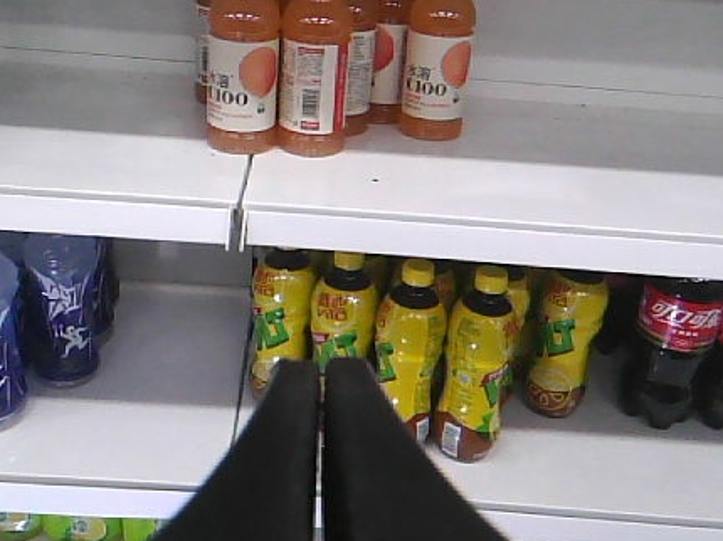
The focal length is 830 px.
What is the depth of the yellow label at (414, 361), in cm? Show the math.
Physical size ≈ 5.7 cm
Endpoints: (377, 356), (435, 364)
Apparent size = √((435 − 377)² + (364 − 356)²) = 59 px
Distance from the camera = focal length × physical size ÷ apparent size = 830 × 5.7 ÷ 59 = 80.2 cm
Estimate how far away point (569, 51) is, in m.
0.95
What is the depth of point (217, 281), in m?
1.11
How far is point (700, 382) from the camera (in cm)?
91.8
